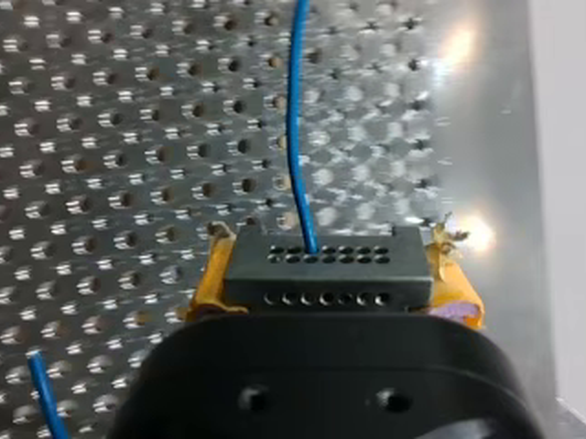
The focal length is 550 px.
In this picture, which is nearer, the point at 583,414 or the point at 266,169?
the point at 266,169

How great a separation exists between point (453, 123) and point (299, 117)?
79 mm

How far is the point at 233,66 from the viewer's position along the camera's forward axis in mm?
277

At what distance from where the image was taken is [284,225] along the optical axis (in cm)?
27.9

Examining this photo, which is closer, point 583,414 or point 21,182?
point 21,182

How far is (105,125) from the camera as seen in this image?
0.909 ft

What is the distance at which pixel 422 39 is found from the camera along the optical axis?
275 millimetres

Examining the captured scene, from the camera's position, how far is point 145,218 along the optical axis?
11.01 inches

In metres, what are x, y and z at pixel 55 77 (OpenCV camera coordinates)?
(-0.115, -0.069, 0.276)

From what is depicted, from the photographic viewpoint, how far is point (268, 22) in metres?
0.275

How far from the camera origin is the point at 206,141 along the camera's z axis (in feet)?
0.909

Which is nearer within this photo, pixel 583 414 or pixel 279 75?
pixel 279 75

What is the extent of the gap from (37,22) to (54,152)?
0.206 feet

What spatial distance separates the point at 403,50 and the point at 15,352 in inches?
9.65

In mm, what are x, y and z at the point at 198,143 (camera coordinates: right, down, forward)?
(-47, -38, 277)

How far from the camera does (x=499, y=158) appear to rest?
0.278m

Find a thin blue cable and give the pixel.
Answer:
(293, 117)

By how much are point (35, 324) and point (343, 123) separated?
0.599 feet
